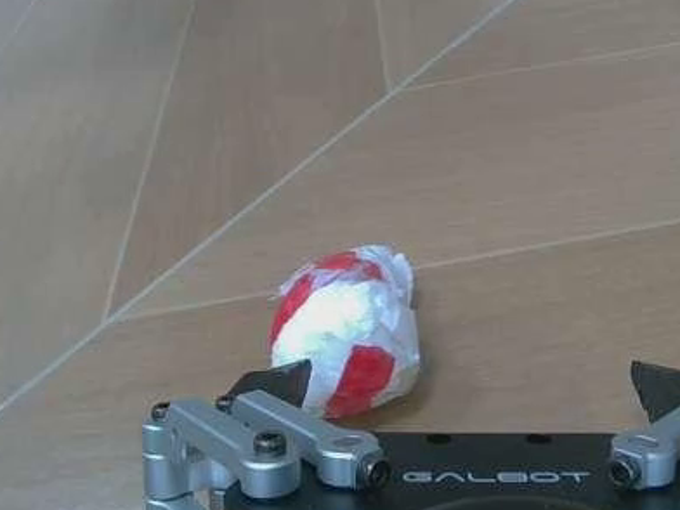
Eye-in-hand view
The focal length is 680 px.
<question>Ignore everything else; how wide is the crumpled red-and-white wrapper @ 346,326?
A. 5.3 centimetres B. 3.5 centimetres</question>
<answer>A. 5.3 centimetres</answer>
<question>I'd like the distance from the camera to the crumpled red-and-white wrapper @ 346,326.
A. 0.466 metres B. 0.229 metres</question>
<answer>B. 0.229 metres</answer>
